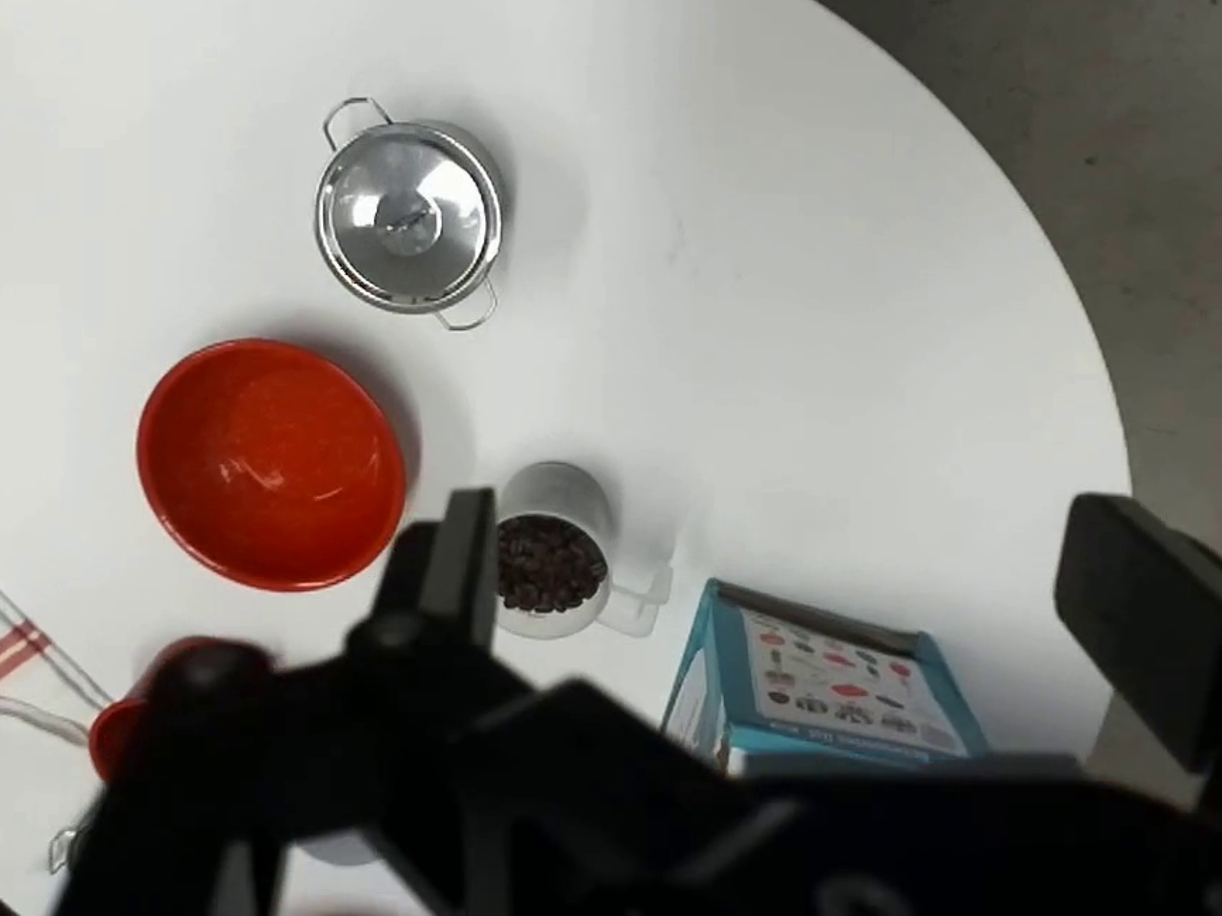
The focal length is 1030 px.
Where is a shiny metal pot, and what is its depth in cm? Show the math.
Pixel: (412, 187)
Edge pixels: (401, 312), (418, 122)
Apparent span = √((418 − 401)² + (312 − 122)²) = 191 px
True span ≈ 9.9 cm
Distance = focal length × true span ÷ apparent span = 1030 × 9.9 ÷ 191 = 53.4 cm
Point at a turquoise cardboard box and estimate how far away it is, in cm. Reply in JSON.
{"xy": [807, 688], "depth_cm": 57.9}
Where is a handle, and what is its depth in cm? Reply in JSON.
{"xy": [349, 102], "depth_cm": 58.7}
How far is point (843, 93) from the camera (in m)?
0.561
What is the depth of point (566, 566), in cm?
59.7
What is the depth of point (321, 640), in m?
0.733
